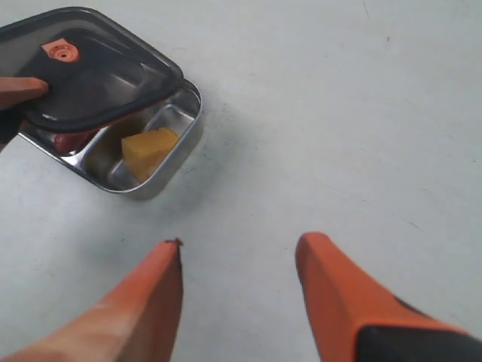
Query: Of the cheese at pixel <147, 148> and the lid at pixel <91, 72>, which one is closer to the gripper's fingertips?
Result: The lid.
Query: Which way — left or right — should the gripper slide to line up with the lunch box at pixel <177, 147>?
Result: Left.
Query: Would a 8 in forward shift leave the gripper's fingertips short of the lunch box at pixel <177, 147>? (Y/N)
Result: Y.
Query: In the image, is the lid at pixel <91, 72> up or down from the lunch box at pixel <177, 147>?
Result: Up.
